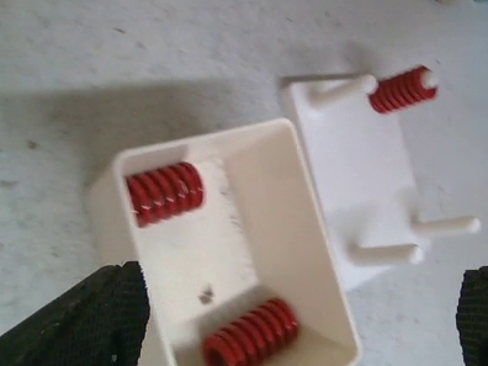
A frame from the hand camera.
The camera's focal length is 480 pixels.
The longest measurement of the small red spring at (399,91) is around 5.9 cm.
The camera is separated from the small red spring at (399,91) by 40.0 cm.
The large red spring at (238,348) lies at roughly 26.6 cm from the camera.
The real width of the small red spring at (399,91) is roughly 2.7 cm.
